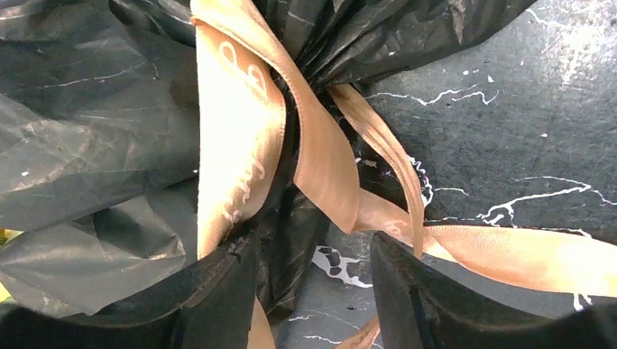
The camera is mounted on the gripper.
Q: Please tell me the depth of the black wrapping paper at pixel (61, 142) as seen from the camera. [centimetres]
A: About 11 cm
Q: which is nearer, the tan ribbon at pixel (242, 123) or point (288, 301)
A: The tan ribbon at pixel (242, 123)
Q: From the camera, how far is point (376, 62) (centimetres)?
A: About 13 cm
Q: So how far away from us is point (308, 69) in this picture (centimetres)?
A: About 13 cm
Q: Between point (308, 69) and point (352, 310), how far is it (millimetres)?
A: About 127 mm
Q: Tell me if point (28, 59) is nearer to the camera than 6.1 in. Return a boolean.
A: True
